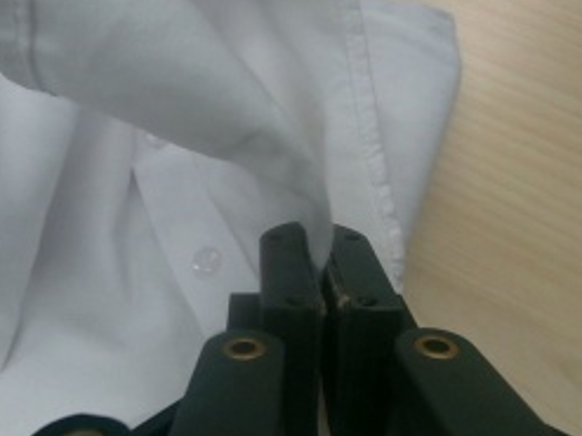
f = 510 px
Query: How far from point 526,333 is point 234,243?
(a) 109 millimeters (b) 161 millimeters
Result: (a)
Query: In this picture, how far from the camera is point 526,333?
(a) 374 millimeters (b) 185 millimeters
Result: (b)
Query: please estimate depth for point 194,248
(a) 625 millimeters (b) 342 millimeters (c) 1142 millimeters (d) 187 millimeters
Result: (d)
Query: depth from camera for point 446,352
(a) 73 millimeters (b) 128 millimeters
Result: (a)
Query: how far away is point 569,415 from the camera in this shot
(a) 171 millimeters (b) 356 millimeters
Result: (a)
